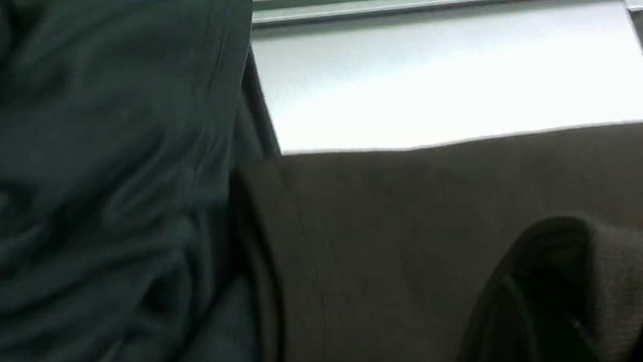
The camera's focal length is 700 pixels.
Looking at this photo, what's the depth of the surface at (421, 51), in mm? 288 mm
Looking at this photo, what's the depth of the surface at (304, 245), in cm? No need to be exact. 24 cm
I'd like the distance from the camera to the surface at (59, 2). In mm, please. 198 mm
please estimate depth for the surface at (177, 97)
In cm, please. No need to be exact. 21 cm
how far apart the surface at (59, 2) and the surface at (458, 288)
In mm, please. 161 mm
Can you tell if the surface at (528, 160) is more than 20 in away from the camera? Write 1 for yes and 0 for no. 0
